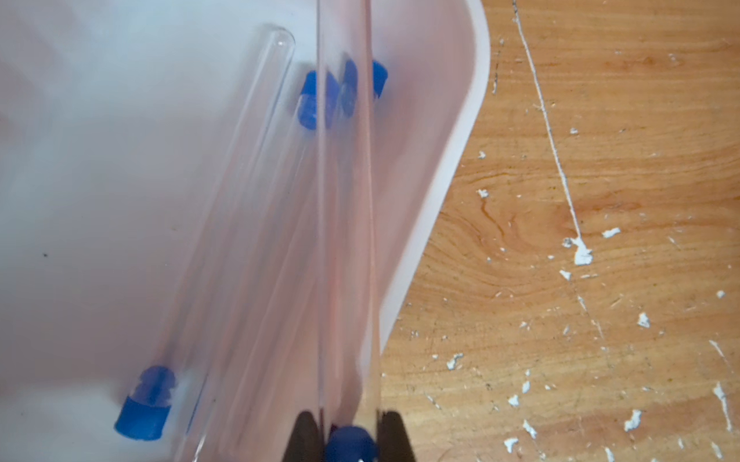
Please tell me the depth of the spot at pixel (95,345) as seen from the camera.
144 mm
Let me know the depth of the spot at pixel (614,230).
206 mm
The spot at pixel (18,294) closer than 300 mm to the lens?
Yes
